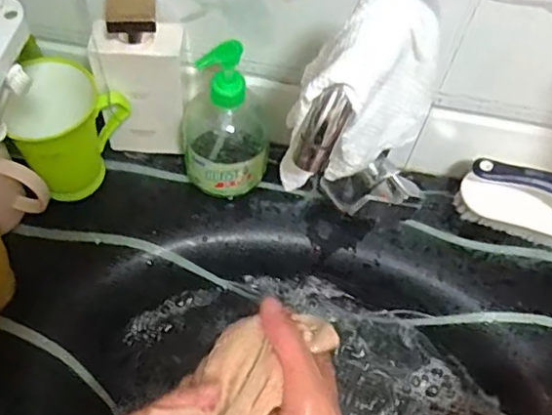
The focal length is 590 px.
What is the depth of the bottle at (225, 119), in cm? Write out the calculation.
Edges: (202, 56), (242, 196)
Real size: about 13.7 cm
Size in the image = sqrt((242 - 202)^2 + (196 - 56)^2) = 146 px
Depth = focal length * real size / size in the image = 590 * 13.7 / 146 = 55.4 cm
